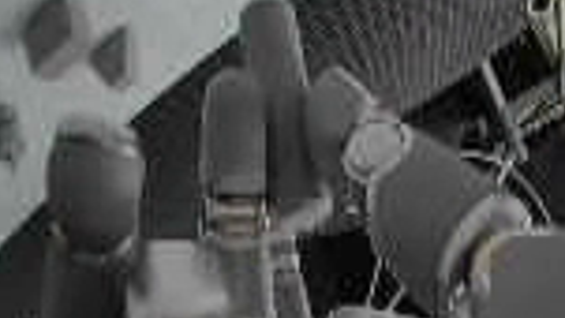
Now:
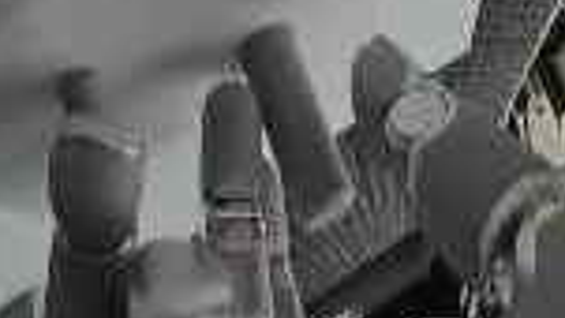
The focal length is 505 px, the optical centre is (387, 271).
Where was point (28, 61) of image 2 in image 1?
out of view
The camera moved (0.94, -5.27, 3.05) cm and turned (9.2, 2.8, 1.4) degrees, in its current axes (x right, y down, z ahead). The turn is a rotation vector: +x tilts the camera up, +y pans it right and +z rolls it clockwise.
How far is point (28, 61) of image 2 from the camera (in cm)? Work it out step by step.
Match in image 1: out of view, so can't triangulate
Depth by eye ≈ 8.2 cm
